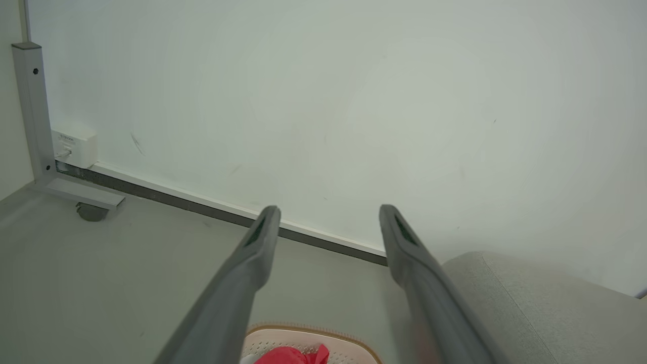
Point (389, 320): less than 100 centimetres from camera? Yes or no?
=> yes
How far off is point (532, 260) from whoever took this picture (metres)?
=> 0.954 metres
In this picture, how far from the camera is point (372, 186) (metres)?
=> 0.752 metres
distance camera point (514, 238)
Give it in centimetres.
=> 89.0 centimetres
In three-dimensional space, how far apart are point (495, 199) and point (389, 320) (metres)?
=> 0.515 metres
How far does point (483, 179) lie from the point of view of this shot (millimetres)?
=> 750 millimetres
